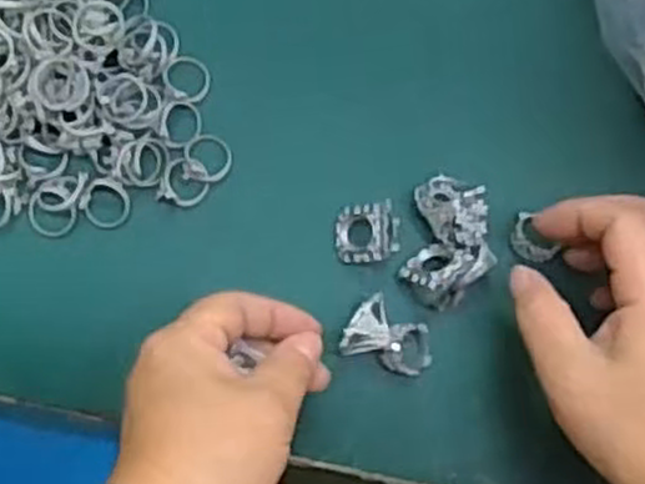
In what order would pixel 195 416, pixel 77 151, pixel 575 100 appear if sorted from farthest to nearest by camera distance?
pixel 575 100, pixel 77 151, pixel 195 416

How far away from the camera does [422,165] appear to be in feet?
1.595

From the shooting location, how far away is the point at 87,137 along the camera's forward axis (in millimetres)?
411

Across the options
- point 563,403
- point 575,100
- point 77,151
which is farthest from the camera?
point 575,100

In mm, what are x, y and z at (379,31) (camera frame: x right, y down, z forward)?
(28, -105, 474)

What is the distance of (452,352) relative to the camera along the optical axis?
435 mm

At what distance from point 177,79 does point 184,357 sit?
14.3 centimetres

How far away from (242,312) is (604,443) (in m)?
0.145

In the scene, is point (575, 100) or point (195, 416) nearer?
point (195, 416)

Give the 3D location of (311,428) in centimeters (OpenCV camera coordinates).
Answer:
(-0.5, 8.3, 42.8)

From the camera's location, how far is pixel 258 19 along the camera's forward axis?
468 millimetres

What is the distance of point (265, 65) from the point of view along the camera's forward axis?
1.547 ft

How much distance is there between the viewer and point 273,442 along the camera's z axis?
13.41 inches

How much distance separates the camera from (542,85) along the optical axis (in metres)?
0.473

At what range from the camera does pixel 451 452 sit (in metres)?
0.433

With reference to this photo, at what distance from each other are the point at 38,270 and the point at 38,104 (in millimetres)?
75

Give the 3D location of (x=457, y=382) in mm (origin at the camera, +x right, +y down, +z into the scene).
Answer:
(60, 63, 435)

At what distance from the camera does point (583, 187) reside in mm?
475

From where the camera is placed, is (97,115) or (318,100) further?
(318,100)

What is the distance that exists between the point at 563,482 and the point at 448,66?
0.204 meters

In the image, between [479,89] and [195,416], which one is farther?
[479,89]

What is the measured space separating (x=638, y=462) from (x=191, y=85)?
0.242 m
